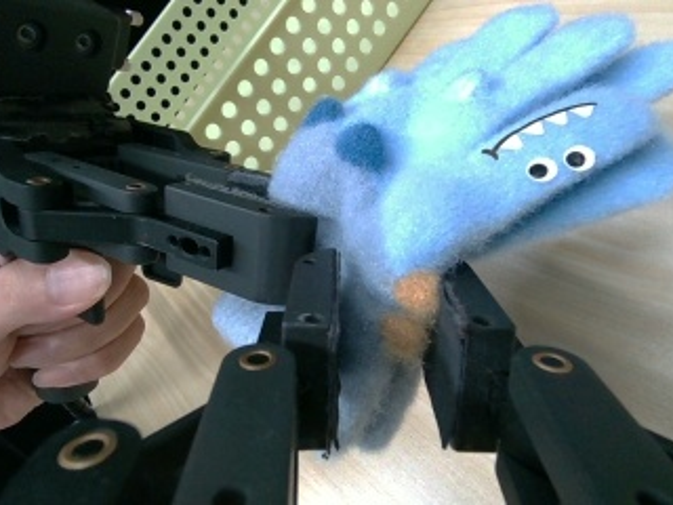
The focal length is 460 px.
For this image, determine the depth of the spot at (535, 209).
~9 cm
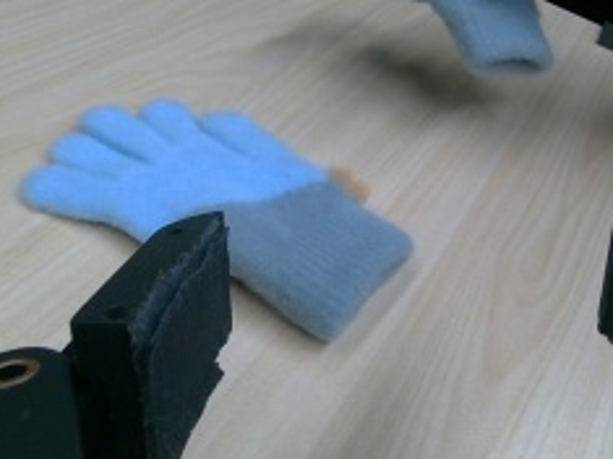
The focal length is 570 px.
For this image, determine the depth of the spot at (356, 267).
~19 cm
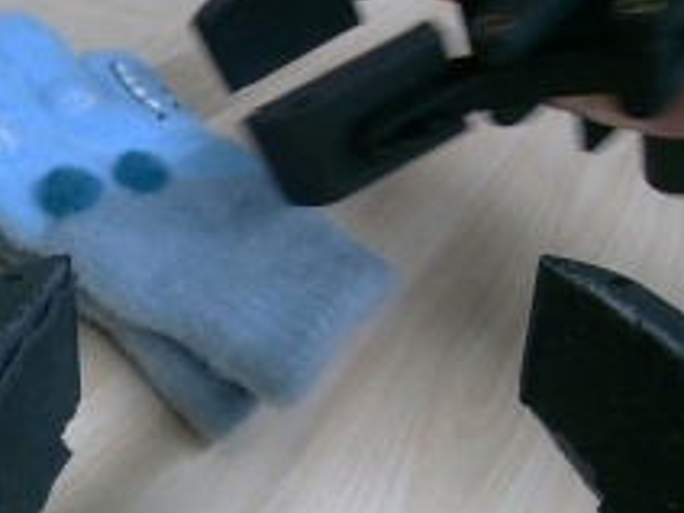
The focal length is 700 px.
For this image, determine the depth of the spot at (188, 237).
~15 cm
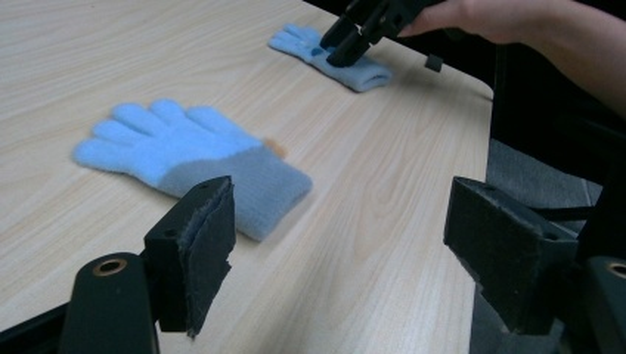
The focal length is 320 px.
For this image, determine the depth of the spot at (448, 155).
~28 cm
